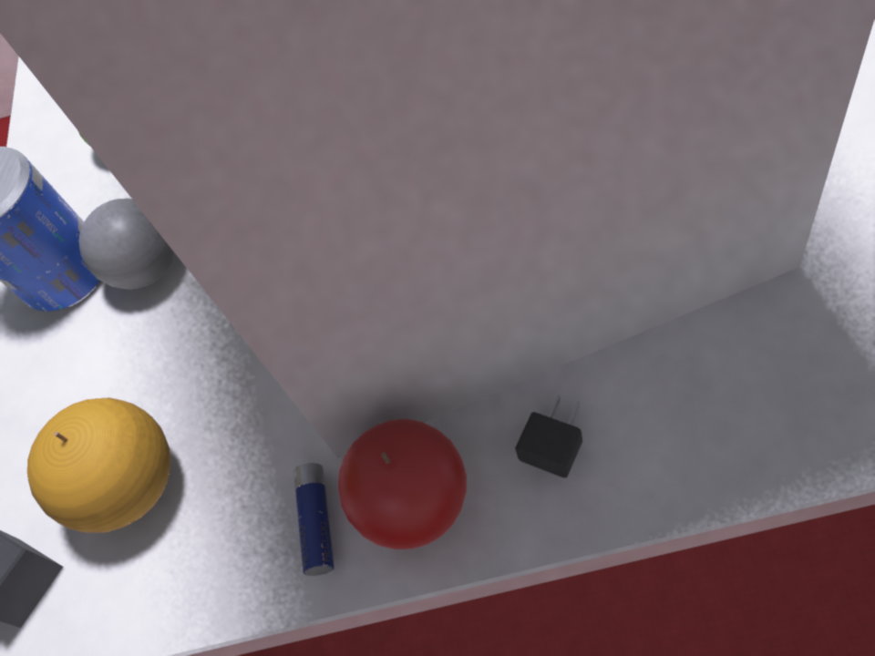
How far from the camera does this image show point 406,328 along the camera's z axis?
445 millimetres

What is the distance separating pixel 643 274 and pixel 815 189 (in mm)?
105

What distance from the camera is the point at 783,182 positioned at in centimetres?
45.5

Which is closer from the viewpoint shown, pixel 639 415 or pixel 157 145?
pixel 157 145

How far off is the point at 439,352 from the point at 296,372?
3.25 inches

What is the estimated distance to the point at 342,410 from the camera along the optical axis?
19.27 inches

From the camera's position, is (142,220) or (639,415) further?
(142,220)

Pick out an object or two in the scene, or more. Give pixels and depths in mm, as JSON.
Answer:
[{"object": "ball", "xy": [123, 246], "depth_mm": 588}]

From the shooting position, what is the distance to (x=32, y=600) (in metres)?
0.518

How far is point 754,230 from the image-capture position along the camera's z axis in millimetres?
485

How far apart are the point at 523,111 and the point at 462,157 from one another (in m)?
0.032

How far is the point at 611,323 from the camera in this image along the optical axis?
0.516 meters

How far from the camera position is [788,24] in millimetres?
358

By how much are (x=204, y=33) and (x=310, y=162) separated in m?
0.071

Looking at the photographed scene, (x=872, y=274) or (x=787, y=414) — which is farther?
(x=872, y=274)

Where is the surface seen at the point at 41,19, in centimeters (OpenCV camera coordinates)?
(-11.8, -9.2, 25.0)

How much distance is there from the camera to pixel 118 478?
1.604ft

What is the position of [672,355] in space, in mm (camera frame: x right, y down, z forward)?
(147, 17, 526)
